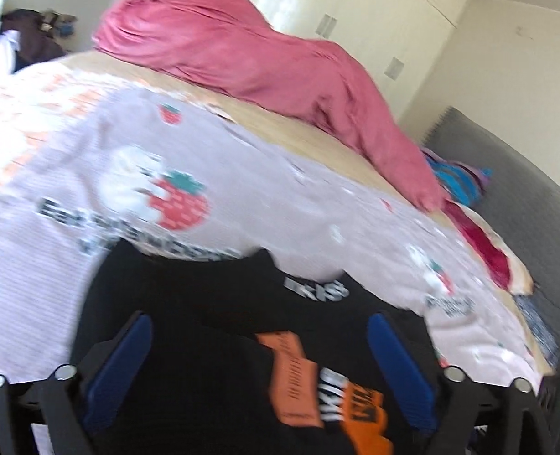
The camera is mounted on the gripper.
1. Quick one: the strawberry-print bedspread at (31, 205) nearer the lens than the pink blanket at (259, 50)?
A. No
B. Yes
B. Yes
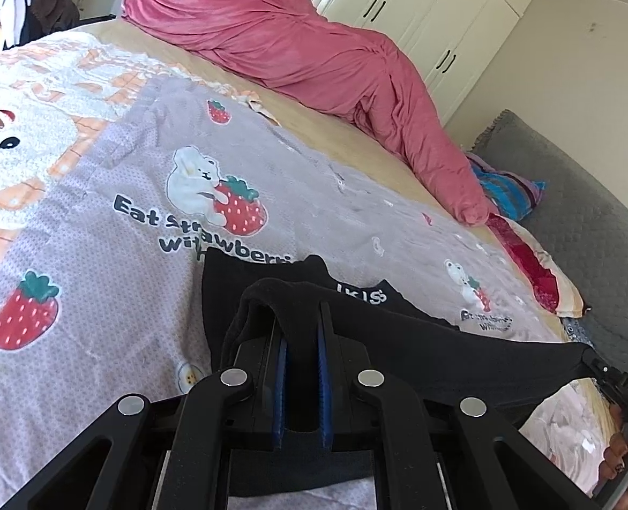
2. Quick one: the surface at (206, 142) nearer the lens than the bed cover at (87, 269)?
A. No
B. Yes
A. No
